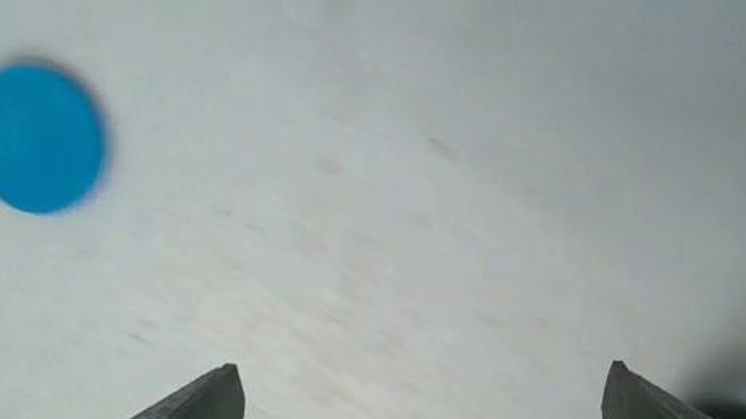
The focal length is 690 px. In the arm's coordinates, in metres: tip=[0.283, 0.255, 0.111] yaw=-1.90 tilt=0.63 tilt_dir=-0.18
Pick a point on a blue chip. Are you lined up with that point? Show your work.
Blue chip: at (34, 117)
Where the gripper would land if lowered straight down: (451, 280)
Gap right in the image ≈ -0.145 m
Gap up in the image ≈ 0.056 m
Image right, in the arm's axes = (cos(yaw), sin(yaw)) = (cos(-1.90), sin(-1.90)) = (-0.323, -0.946)
Image up, in the arm's axes = (-sin(yaw), cos(yaw)) = (0.946, -0.323)
Move = gap right × image right + gap up × image up = -0.145 × (-0.323, -0.946) + 0.056 × (0.946, -0.323) = (0.100, 0.119) m
New position = tip + move = (0.283, 0.255) + (0.100, 0.119) = (0.383, 0.374) m
Distance to move = √(0.100² + 0.119²) = 0.155 m
Lined up (within 0.02 m)? 0.155 ≥ 0.02, so no
